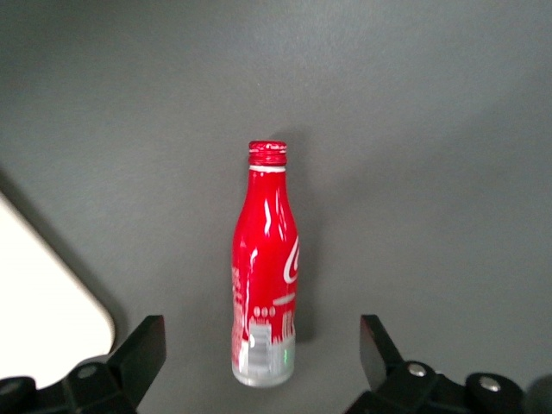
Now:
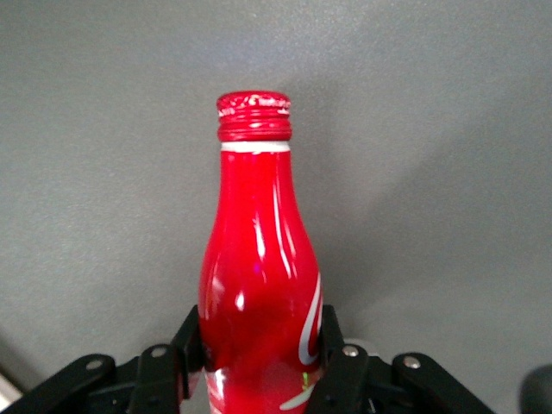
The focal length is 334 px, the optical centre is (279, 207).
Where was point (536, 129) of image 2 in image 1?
[422, 157]
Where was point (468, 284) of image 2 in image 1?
[383, 248]
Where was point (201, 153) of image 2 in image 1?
[224, 165]
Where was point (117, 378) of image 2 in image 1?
on the gripper
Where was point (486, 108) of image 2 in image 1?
[392, 143]
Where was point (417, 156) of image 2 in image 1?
[351, 170]
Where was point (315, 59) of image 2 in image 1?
[292, 112]
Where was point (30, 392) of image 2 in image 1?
on the gripper
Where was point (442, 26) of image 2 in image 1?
[367, 95]
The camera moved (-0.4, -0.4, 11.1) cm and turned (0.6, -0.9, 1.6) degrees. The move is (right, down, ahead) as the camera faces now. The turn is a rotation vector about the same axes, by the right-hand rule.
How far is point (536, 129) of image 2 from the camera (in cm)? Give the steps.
Match in image 1: (422, 157)
Lens distortion: small
Without the rotation = (422, 157) rotated by (-0.6, 0.9, -1.6) degrees = (427, 156)
Shift in x = 427 − 536 = -109 px
Pixels from centre = 427 − 279 = 148 px
Depth = (focal length × move right − pixels from centre × move ahead) ÷ shift = (334 × (-0.4) − 148 × 11.1) ÷ (-109) = (-133.6 − 1642.8) ÷ (-109) = -1776.4 ÷ (-109) = 16.3 cm
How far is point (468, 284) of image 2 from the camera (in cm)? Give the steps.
Match in image 1: (383, 248)
Lens distortion: small
Without the rotation = (383, 248) rotated by (-0.6, 0.9, -1.6) degrees = (390, 249)
Shift in x = 390 − 468 = -78 px
Pixels from centre = 390 − 279 = 111 px
Depth = (focal length × move right − pixels from centre × move ahead) ÷ shift = (334 × (-0.4) − 111 × 11.1) ÷ (-78) = (-133.6 − 1232.1) ÷ (-78) = -1365.7 ÷ (-78) = 17.5 cm
